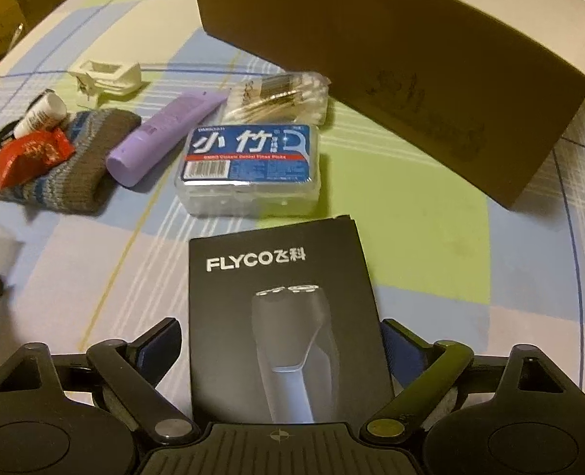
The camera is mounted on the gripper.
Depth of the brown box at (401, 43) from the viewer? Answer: around 19.1 cm
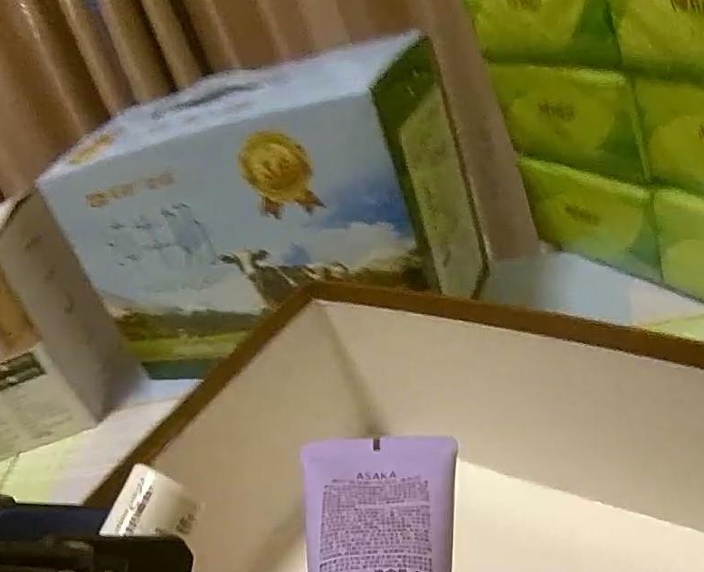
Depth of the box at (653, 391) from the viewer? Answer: around 25.8 cm
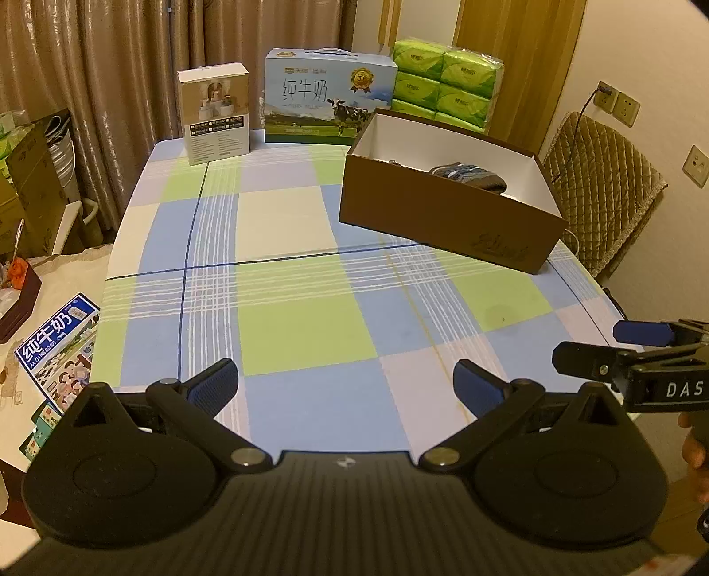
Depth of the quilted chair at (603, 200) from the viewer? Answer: around 75.4 cm
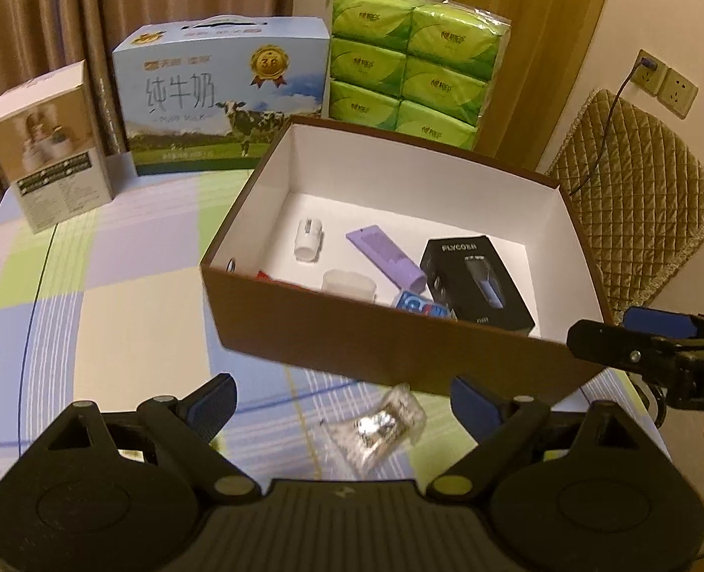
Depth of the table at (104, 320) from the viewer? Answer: around 32.7 cm
